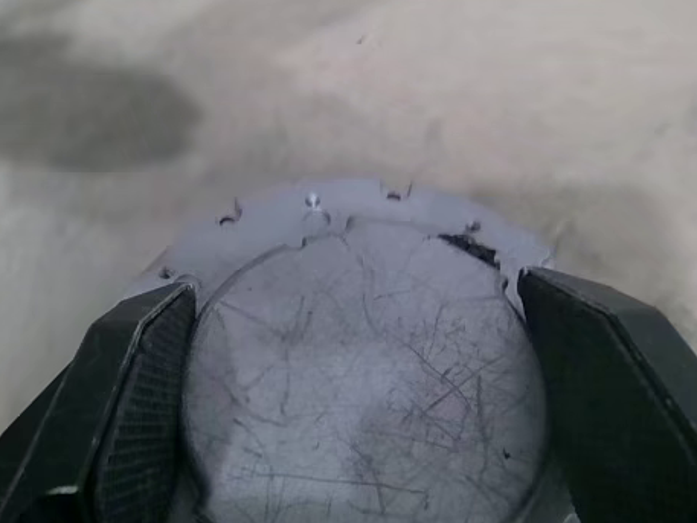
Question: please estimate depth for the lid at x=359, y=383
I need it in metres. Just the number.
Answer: 0.092

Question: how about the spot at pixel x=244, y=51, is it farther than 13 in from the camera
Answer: no

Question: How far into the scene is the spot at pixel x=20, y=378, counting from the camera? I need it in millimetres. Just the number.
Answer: 123

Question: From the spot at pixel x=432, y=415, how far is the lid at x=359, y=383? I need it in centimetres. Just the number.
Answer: 1.2

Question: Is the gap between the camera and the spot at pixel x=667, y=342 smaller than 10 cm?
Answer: yes

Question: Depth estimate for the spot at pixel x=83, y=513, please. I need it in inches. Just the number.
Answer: 2.3

